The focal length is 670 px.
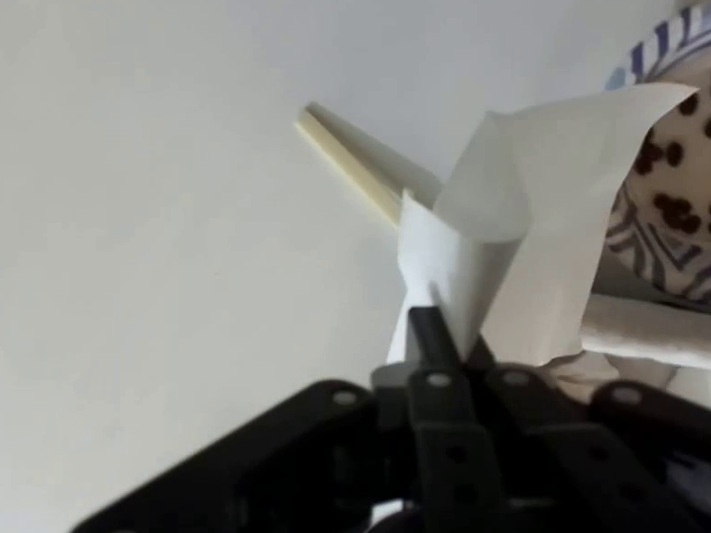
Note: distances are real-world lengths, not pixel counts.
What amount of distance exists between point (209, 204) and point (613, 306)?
232 mm

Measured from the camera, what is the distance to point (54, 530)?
47.7 centimetres

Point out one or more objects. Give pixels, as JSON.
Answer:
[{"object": "folded paper towel", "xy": [561, 168]}]

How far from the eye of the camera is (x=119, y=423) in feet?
1.470

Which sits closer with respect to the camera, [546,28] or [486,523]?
[486,523]

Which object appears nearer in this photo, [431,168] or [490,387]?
[490,387]

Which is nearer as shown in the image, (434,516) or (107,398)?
(434,516)

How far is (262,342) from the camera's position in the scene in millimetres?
421

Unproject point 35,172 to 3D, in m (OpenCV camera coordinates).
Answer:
(-0.202, -0.060, 0.412)

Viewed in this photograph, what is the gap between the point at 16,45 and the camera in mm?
394

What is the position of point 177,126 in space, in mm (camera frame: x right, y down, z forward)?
(-106, -83, 394)

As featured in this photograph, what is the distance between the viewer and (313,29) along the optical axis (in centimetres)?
37.3

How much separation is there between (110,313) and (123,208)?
0.071 meters

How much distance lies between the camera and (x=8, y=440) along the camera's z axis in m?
0.463

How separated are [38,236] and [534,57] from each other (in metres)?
0.318

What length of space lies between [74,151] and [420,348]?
1.085 ft

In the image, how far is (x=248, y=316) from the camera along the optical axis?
417 mm

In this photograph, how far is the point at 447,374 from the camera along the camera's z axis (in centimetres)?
13.6
